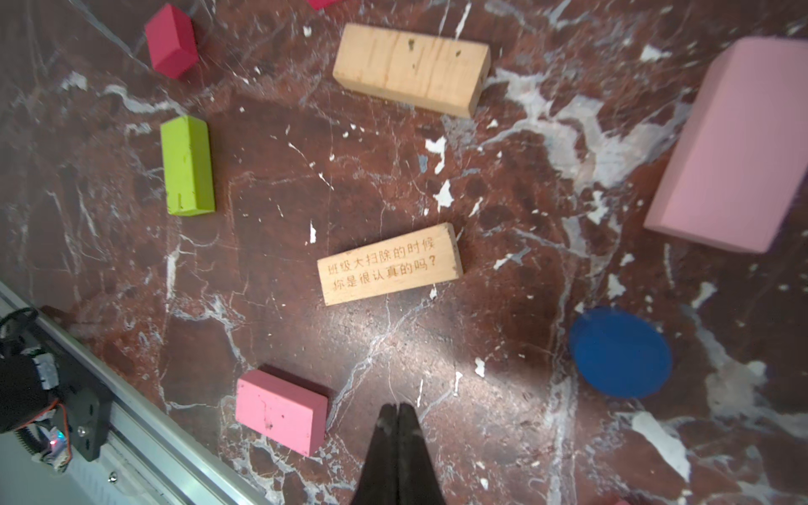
If a cursor moved straight across the picture from right to left, would it pass the blue disc before the pink bar?
[A] yes
[B] no
=> A
To lose sight of the blue disc as quickly as possible by panning, which way should the camera go, left or right?
[A] left
[B] right
=> A
Where would you grab the pink bar, its right or left side, to pull it in toward the middle of the image?
[A] right
[B] left
=> A
